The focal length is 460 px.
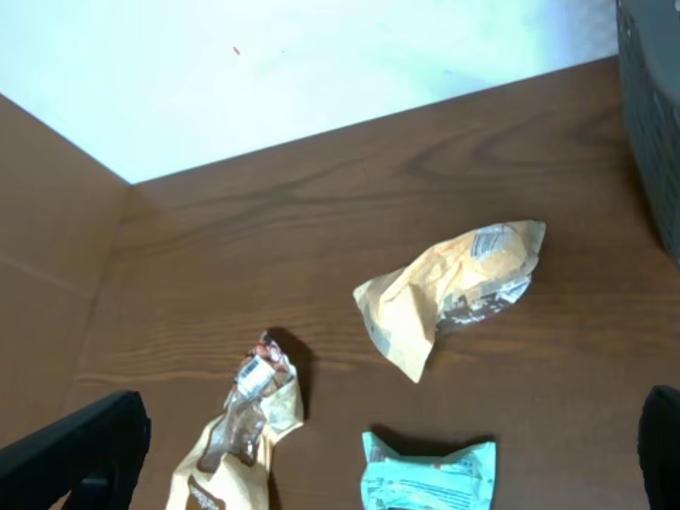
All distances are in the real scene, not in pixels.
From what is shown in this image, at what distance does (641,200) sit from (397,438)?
0.34 meters

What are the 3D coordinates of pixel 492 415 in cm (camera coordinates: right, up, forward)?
(14.1, -14.9, 41.9)

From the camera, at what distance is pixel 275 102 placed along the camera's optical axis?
2.104ft

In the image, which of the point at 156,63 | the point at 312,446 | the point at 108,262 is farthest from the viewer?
the point at 108,262

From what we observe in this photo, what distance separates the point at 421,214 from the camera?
54.8cm

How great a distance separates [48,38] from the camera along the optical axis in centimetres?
57.7

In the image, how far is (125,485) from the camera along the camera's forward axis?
9.4cm

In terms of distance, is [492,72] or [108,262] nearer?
[492,72]

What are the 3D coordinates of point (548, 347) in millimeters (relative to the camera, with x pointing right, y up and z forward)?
(197, -87, 423)

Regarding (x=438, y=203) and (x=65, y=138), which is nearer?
(x=438, y=203)

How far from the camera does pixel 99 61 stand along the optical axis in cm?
60.3

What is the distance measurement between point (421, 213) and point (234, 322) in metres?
0.28

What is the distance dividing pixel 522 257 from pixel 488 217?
88mm

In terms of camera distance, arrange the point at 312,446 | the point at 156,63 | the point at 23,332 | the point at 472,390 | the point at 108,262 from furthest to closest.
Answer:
the point at 108,262 > the point at 23,332 > the point at 156,63 > the point at 312,446 > the point at 472,390

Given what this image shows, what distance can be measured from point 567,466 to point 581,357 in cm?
9.5

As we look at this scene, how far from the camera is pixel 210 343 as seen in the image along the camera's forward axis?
1.976ft

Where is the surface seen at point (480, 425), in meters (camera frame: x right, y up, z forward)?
(0.131, -0.158, 0.419)

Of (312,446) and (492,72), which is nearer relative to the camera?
(312,446)

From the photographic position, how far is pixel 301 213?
0.63 m

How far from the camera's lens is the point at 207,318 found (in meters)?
0.62

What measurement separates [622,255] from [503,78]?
27.6 centimetres

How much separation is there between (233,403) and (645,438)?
47.3 cm

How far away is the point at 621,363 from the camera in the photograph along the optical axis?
39.1 cm
